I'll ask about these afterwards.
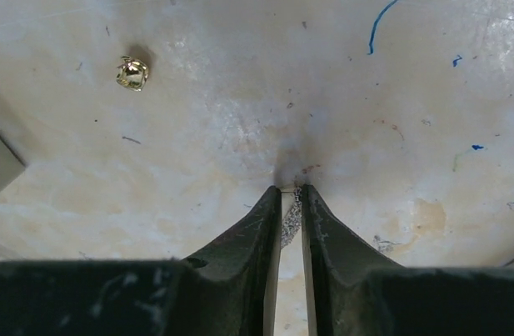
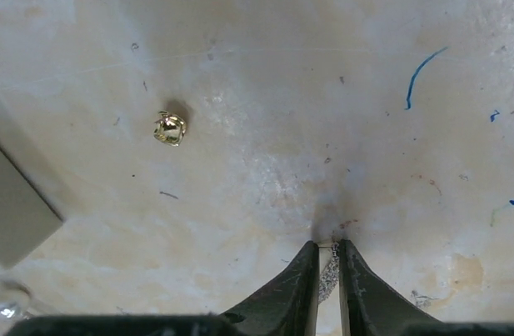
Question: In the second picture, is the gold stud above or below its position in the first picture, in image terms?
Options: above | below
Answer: below

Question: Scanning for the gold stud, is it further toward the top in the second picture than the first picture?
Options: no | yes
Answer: no

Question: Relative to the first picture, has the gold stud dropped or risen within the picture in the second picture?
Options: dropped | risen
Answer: dropped

